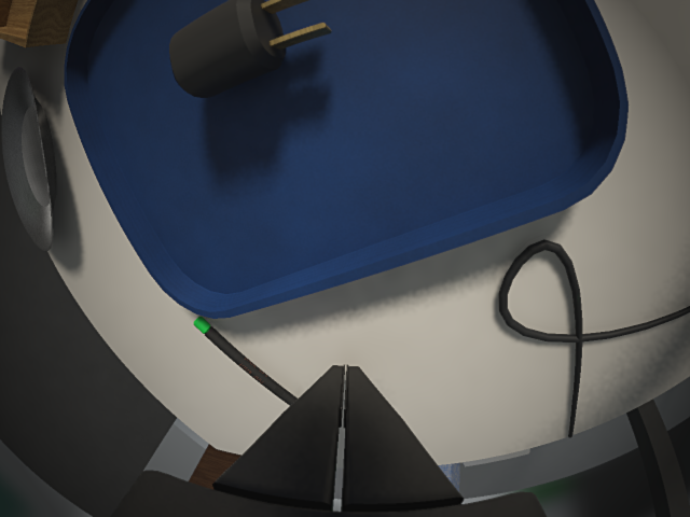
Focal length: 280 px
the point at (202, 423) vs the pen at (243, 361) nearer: the pen at (243, 361)
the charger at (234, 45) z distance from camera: 2.0 in
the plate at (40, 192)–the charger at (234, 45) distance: 10.0 in
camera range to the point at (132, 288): 6.1 in
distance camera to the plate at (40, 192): 5.3 in
